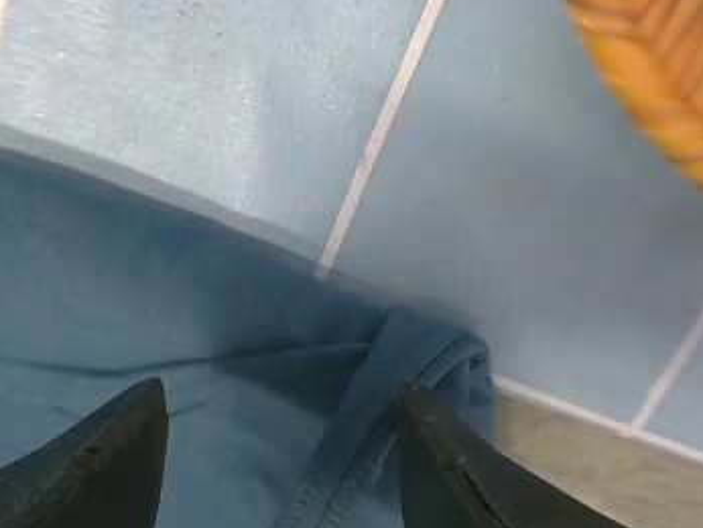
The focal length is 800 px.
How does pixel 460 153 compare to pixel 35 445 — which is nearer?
pixel 460 153

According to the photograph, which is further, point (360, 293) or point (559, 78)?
point (360, 293)

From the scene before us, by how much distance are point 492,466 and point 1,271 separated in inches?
5.15

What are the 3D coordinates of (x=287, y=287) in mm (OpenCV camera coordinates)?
(-15, 5, 181)

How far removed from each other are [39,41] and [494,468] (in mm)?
125

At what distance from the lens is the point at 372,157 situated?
169 millimetres

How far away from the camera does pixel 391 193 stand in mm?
172

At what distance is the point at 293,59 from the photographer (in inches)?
6.34

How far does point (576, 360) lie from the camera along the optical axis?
18.7 cm

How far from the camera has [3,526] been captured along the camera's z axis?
78 millimetres

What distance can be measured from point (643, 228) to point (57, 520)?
134 mm

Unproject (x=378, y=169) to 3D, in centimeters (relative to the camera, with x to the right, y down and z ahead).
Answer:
(0.6, -2.0, 17.0)

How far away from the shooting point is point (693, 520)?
0.701 ft

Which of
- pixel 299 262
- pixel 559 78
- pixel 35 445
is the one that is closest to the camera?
pixel 559 78

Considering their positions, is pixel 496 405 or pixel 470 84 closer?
pixel 470 84

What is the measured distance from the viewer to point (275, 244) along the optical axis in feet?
0.586

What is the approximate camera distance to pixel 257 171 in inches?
6.74

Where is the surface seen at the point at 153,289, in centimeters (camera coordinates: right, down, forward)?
(-4.6, 0.6, 18.2)

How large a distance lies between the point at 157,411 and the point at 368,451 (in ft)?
0.184

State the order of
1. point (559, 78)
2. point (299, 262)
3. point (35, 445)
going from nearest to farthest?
point (559, 78) < point (299, 262) < point (35, 445)

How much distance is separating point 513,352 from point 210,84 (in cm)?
9.1

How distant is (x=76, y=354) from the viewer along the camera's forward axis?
0.627 feet

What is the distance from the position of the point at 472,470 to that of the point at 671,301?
3.90 inches
